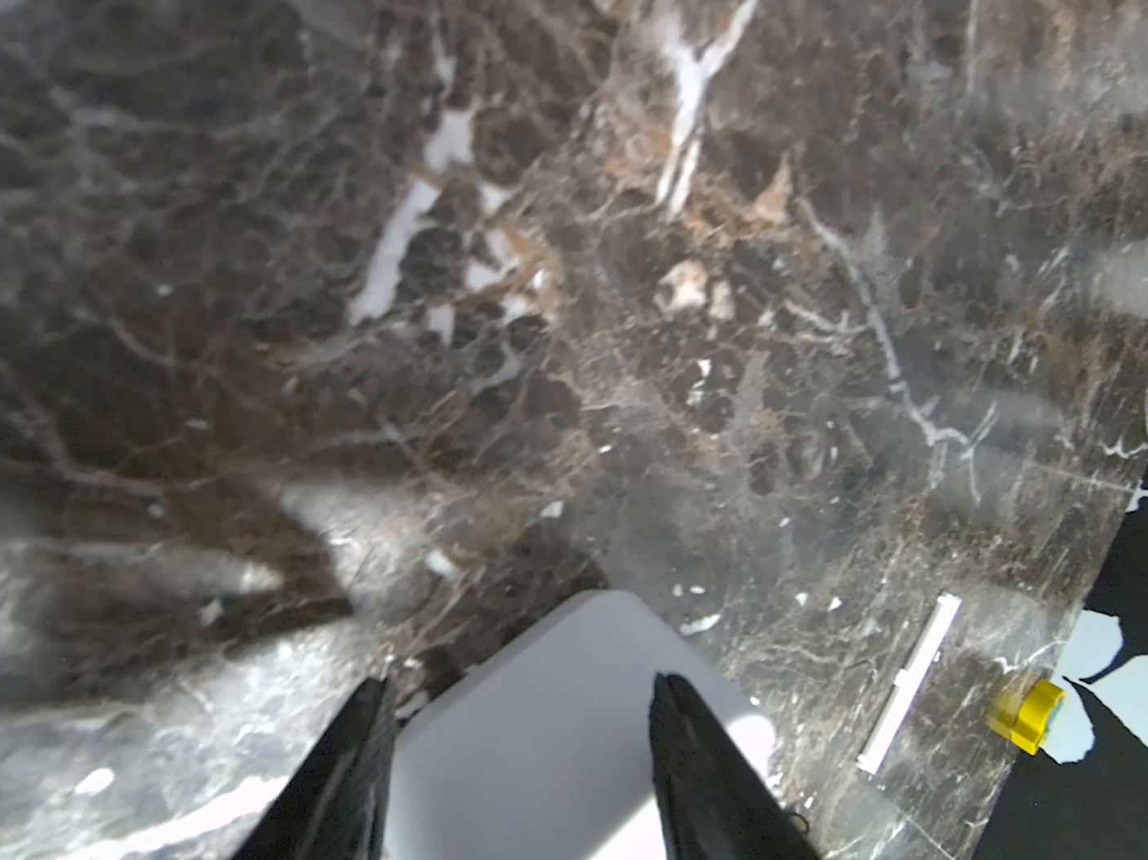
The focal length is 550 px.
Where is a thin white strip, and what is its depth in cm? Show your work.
Position in the image: (942, 619)
Edges: (863, 769), (951, 594)
Span in pixels = sqrt((951 - 863)^2 + (769 - 594)^2) = 196 px
True span: about 9.6 cm
Distance = focal length * true span / span in pixels = 550 * 9.6 / 196 = 26.9 cm
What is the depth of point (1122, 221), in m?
0.284
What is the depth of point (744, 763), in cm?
7.2
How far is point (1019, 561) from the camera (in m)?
0.343
